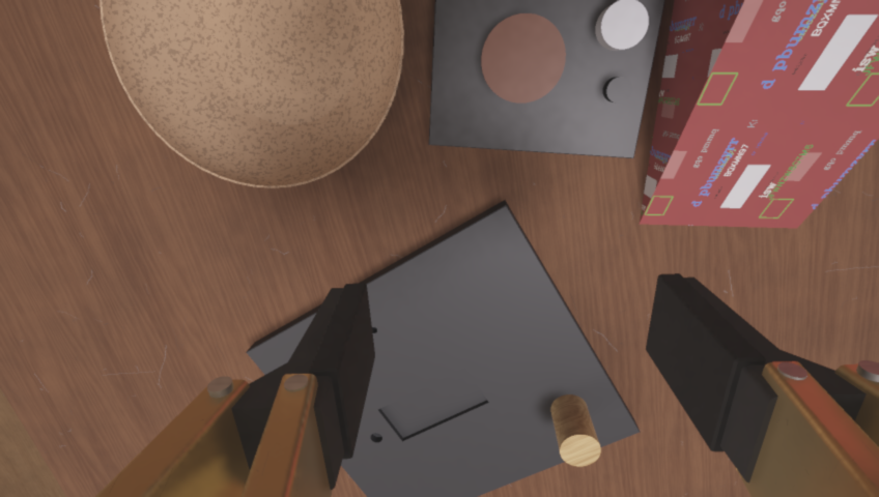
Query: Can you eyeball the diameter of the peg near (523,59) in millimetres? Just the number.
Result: 40
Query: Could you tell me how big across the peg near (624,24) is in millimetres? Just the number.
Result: 21
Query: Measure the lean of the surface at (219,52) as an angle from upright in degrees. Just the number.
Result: 90
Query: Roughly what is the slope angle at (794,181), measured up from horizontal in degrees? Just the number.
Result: 33
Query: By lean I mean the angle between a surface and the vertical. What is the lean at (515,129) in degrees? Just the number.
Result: 90
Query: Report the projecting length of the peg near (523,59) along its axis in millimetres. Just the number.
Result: 6
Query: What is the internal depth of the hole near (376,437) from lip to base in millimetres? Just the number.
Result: 5
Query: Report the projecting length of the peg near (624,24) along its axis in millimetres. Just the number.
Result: 11
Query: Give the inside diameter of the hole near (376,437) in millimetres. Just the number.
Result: 8
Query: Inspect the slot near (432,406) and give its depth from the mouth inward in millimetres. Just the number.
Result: 3
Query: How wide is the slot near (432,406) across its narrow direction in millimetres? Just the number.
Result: 30
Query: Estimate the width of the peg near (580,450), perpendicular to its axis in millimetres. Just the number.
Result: 22
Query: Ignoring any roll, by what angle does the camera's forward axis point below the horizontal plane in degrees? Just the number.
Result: 70
